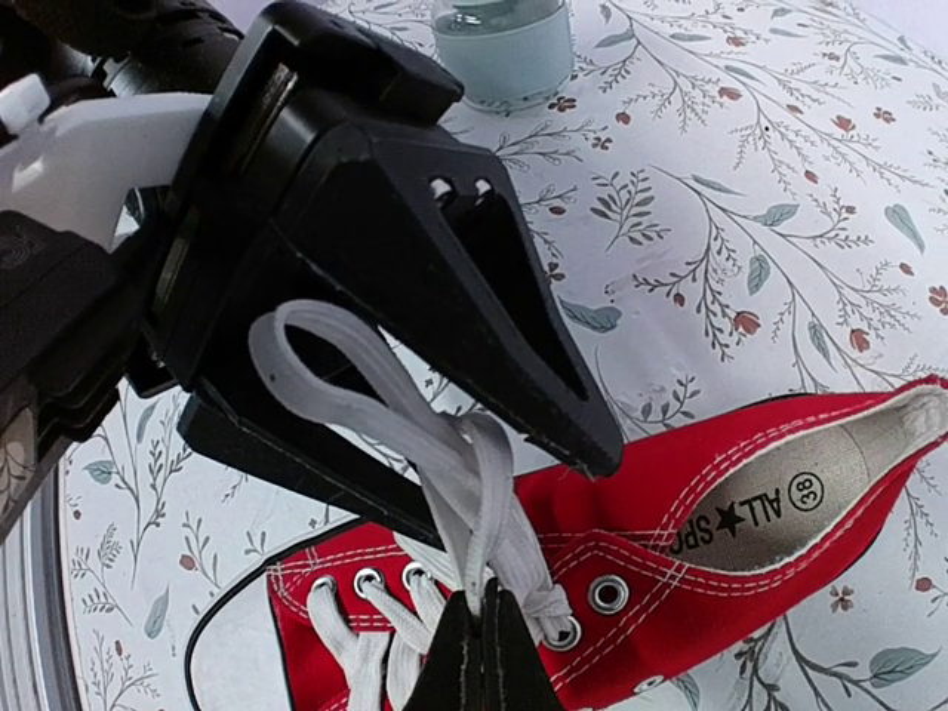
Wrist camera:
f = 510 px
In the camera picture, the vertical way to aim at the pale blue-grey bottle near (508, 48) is up.
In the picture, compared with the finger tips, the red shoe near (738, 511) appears higher.
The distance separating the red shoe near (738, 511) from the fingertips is 9 cm.
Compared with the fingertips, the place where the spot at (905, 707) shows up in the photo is lower.
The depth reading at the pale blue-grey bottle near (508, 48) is 24 cm.
